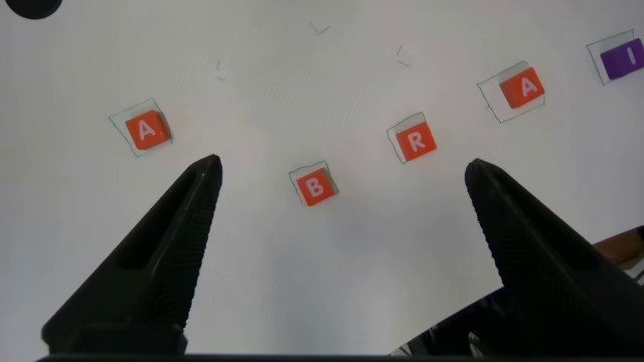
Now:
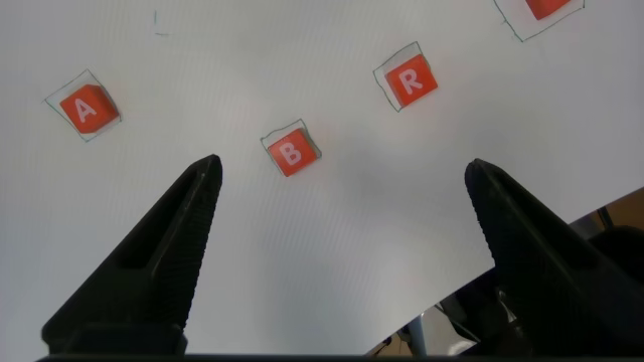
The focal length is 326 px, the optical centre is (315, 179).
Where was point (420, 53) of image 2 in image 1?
[424, 121]
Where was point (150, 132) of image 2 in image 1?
[195, 155]
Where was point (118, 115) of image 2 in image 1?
[170, 138]
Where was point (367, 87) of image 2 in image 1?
[381, 142]
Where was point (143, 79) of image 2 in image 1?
[198, 112]
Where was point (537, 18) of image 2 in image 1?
[512, 107]
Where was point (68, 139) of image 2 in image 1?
[121, 152]
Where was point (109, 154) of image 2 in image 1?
[154, 169]
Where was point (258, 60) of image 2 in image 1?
[296, 110]
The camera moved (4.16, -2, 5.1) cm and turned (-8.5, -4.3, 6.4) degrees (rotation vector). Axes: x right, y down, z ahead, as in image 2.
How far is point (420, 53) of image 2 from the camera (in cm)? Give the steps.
Match in image 1: (424, 121)
Lens distortion: small
Without the rotation = (424, 121) rotated by (8.5, 4.3, -6.4) degrees = (447, 53)
Shift in x = 447 − 420 = 27 px
Pixels from centre = 447 − 315 = 132 px
Depth = (focal length × move right − pixels from centre × move ahead) / shift = (326 × 4.16 − 132 × 5.1) / 27 = (1356.16 − 673.2) / 27 = 682.96 / 27 = 25.3 cm
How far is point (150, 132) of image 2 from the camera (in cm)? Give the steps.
Match in image 1: (195, 155)
Lens distortion: small
Without the rotation = (195, 155) rotated by (8.5, 4.3, -6.4) degrees = (216, 119)
Shift in x = 216 − 150 = 66 px
Pixels from centre = 216 − 315 = -99 px
Depth = (focal length × move right − pixels from centre × move ahead) / shift = (326 × 4.16 − (-99) × 5.1) / 66 = (1356.16 − (-504.9)) / 66 = 1861.06 / 66 = 28.2 cm
